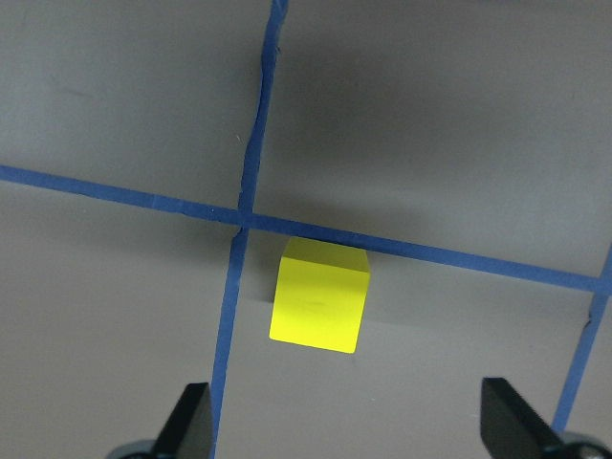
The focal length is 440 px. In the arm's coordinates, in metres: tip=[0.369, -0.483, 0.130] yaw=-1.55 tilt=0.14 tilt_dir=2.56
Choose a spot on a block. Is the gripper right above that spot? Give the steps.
Block: at (319, 299)
Where the gripper would land: (343, 305)
Error right in the image ≈ -0.012 m
Error up in the image ≈ 0.003 m
Image right, in the arm's axes = (cos(yaw), sin(yaw)) = (cos(-1.55), sin(-1.55)) = (0.021, -1.000)
Image up, in the arm's axes = (-sin(yaw), cos(yaw)) = (1.000, 0.021)
Move = error right × image right + error up × image up = -0.012 × (0.021, -1.000) + 0.003 × (1.000, 0.021) = (0.003, 0.012) m
Target = tip + move = (0.369, -0.483) + (0.003, 0.012) = (0.372, -0.471) m
Distance to move = √(0.003² + 0.012²) = 0.012 m
Lined up (within 0.02 m)? 0.012 < 0.02, so yes
